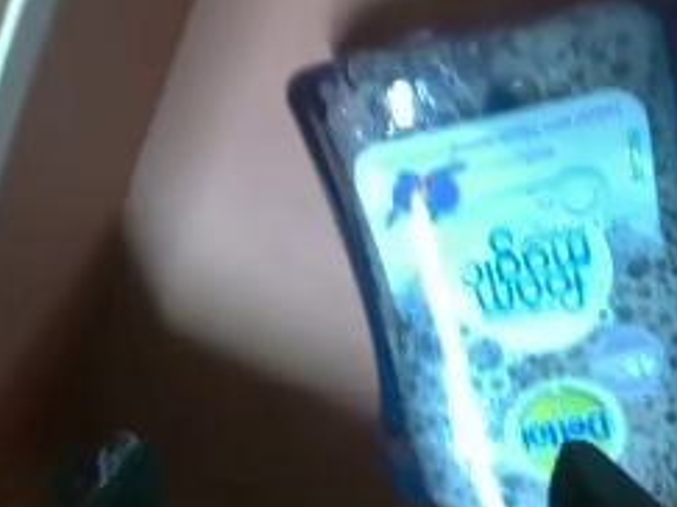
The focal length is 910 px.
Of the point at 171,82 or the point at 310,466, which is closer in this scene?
the point at 171,82

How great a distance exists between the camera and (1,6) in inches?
8.71

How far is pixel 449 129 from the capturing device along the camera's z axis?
0.17 meters

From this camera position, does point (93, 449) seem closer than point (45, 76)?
No

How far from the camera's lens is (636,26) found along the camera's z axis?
6.57 inches

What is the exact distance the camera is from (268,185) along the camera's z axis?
22.7cm

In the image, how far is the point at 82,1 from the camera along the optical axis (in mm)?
141

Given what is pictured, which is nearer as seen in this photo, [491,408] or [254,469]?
[491,408]

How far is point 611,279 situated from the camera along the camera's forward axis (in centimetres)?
17.3

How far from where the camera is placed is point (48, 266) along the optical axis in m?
0.18

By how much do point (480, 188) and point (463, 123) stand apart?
1.3 cm

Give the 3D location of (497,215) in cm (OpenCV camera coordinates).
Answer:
(3.0, -0.7, 17.3)

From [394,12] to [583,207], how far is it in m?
0.07

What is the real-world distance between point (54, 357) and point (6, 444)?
0.076 ft

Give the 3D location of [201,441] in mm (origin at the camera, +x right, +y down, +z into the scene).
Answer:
(-37, 50, 249)

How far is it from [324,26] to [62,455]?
0.14 m

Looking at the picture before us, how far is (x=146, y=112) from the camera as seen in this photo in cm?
21.6
